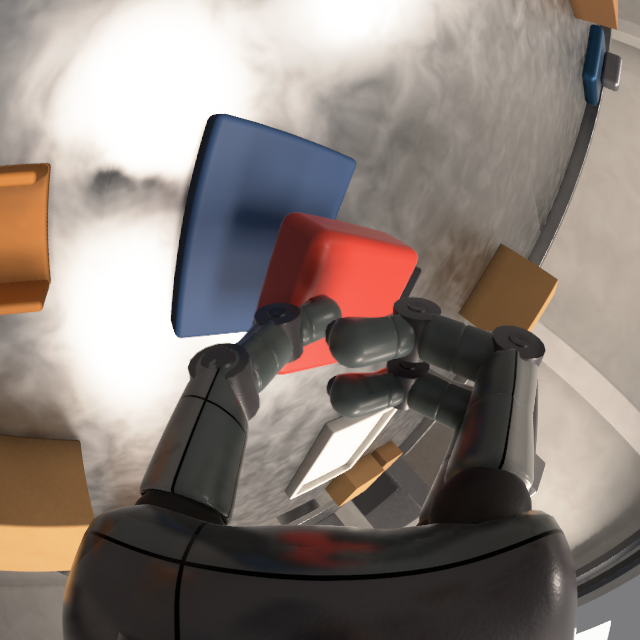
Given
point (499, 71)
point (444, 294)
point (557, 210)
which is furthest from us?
point (557, 210)

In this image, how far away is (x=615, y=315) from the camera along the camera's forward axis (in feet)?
5.668

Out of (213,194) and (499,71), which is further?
(499,71)

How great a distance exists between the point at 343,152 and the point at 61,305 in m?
0.282

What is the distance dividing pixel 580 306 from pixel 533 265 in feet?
8.258

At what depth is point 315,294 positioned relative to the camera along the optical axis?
0.140 metres

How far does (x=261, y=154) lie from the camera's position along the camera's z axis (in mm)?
174

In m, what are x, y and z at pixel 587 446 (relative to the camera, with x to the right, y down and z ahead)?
(2.812, 1.330, 1.892)

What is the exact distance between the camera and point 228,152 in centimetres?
16.0

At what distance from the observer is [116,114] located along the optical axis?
0.120 metres

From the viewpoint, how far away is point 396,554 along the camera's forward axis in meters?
0.026

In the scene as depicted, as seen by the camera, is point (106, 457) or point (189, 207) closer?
point (189, 207)

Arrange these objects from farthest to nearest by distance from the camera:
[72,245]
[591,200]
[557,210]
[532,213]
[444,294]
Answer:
[591,200] → [557,210] → [532,213] → [444,294] → [72,245]

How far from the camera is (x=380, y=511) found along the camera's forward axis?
9.199 ft

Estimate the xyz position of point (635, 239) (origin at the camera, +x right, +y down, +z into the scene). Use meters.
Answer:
(2.992, -0.764, 1.468)

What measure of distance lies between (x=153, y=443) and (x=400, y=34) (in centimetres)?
55.7

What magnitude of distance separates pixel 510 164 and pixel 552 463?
11.132 feet

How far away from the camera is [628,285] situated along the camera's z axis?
5.225ft

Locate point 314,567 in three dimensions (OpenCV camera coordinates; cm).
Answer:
(-0.1, 2.7, 2.4)

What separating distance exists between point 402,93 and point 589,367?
2.656m

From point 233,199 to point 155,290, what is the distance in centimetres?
10.3

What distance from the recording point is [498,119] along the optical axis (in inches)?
13.19

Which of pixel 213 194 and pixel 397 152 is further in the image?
pixel 397 152
